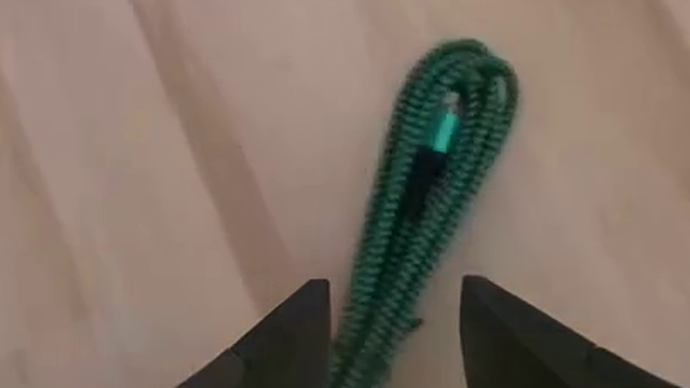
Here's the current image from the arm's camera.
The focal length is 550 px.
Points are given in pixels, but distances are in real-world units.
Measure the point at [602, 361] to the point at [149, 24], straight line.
In the real scene, the point at [602, 361] and the point at [149, 24] are separated by 155 millimetres, point to point.
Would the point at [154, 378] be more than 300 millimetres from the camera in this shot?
No.
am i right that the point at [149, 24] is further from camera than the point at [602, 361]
Yes.
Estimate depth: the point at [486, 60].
The camera is separated from the point at [486, 60] by 149 millimetres.
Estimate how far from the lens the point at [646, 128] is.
Looking through the camera, the point at [646, 128] is about 148 millimetres away.
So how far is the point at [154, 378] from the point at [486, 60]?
The distance of the point at [154, 378] from the point at [486, 60] is about 128 millimetres.
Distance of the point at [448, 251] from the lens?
The distance between the lens and the point at [448, 251] is 150 millimetres.
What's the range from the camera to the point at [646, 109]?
Along the camera's viewing axis, the point at [646, 109] is 149 millimetres out.
